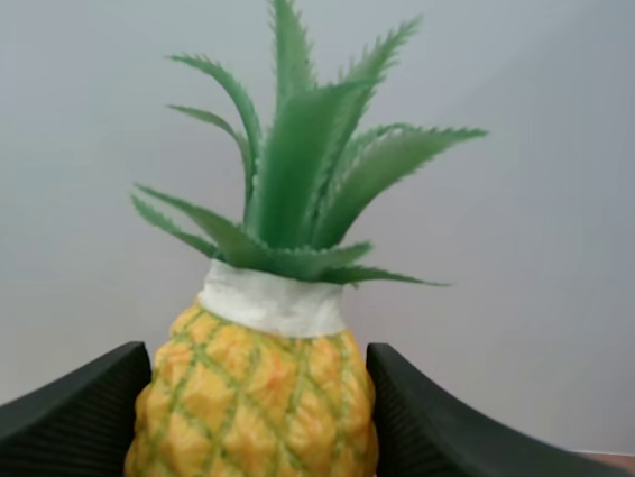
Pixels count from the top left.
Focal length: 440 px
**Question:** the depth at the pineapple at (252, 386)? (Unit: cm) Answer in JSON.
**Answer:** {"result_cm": 8.6}

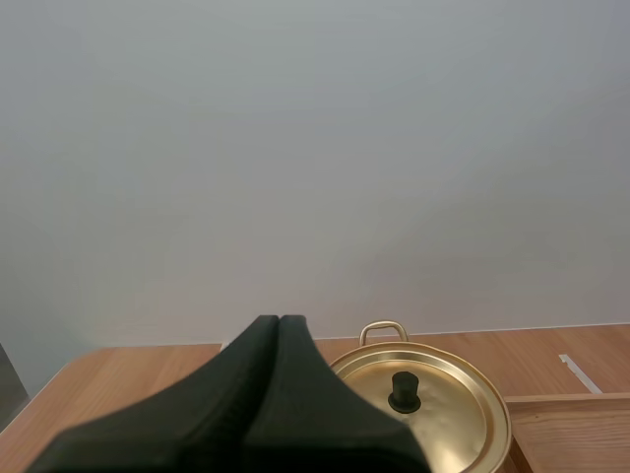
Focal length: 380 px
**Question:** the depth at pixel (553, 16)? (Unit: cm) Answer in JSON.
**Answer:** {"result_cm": 38.6}

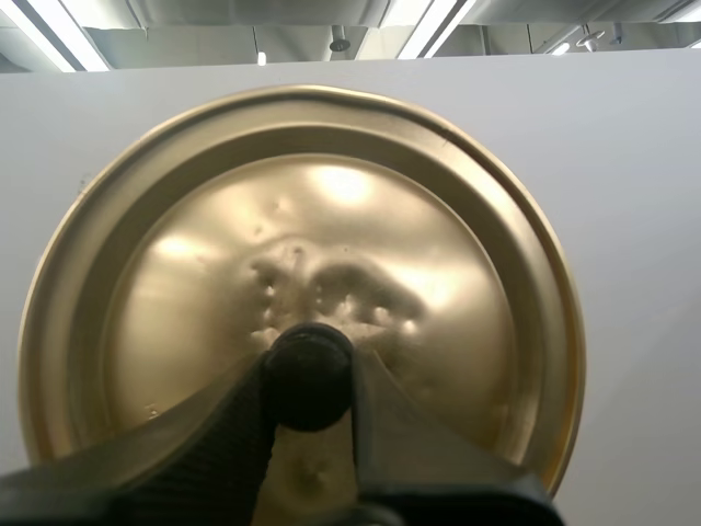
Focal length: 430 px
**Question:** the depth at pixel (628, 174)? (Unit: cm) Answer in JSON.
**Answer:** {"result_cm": 48.8}

